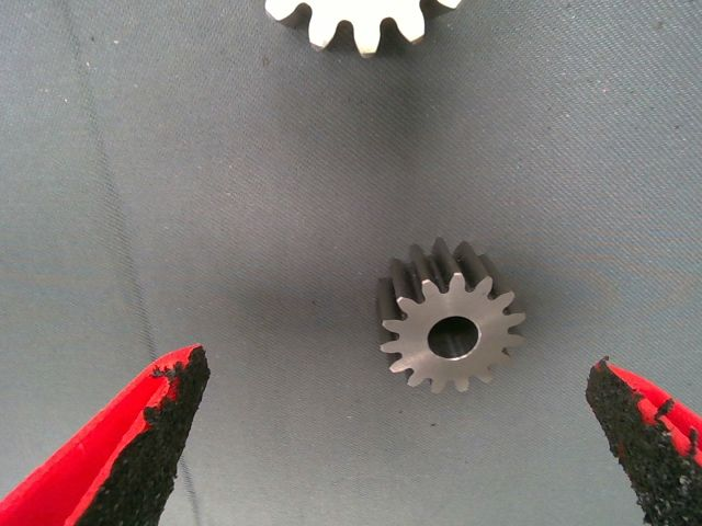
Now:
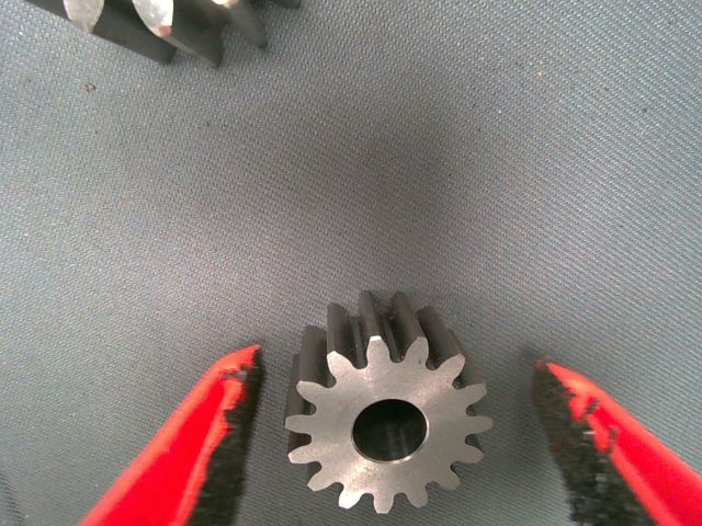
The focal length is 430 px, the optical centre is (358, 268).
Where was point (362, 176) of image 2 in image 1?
[455, 153]
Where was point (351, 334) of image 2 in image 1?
[432, 268]
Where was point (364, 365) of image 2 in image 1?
[446, 291]
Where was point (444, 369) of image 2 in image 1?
[499, 300]
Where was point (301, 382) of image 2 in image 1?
[401, 298]
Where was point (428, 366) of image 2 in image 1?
[488, 297]
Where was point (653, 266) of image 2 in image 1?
[655, 246]
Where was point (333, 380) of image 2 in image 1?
[423, 299]
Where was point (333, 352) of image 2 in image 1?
[427, 279]
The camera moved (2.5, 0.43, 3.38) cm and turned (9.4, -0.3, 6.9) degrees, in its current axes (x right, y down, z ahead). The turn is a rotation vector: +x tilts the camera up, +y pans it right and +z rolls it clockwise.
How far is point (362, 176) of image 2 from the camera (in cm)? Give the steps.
In image 1: (455, 153)
Lens distortion: small
Without the rotation = (455, 153) rotated by (-9.4, 0.3, -6.9) degrees = (444, 215)
Shift in x = 444 − 362 = 82 px
Pixels from centre = 444 − 358 = 86 px
Depth = (focal length × move right − pixels from centre × move ahead) ÷ shift = (430 × 2.5 − 86 × 3.38) ÷ 82 = (1075 − 290.68) ÷ 82 = 784.32 ÷ 82 = 9.6 cm
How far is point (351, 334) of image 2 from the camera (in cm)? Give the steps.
In image 1: (432, 268)
Lens distortion: small
Without the rotation = (432, 268) rotated by (-9.4, 0.3, -6.9) degrees = (439, 330)
Shift in x = 439 − 351 = 88 px
Pixels from centre = 439 − 358 = 81 px
Depth = (focal length × move right − pixels from centre × move ahead) ÷ shift = (430 × 2.5 − 81 × 3.38) ÷ 88 = (1075 − 273.78) ÷ 88 = 801.22 ÷ 88 = 9.1 cm
